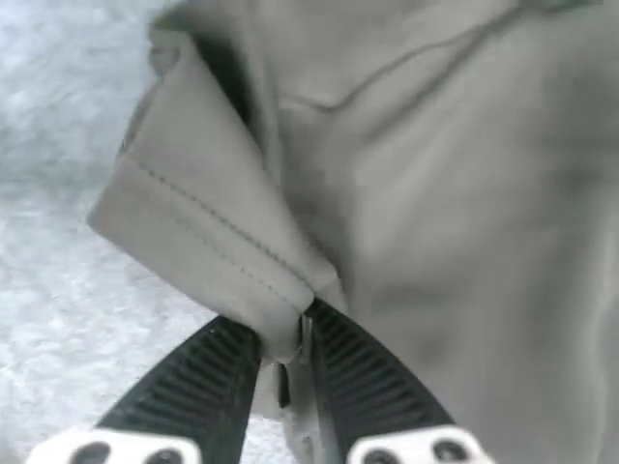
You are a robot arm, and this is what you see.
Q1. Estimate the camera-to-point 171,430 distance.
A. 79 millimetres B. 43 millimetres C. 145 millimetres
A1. A.

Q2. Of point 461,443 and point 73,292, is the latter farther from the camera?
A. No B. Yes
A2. B.

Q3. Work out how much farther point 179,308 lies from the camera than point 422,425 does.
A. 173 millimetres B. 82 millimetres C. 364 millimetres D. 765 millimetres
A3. B.

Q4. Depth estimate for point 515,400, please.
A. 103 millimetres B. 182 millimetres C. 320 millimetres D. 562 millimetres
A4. B.

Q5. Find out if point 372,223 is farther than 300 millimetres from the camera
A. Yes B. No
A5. B.

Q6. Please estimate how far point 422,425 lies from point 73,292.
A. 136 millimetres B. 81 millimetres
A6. A.

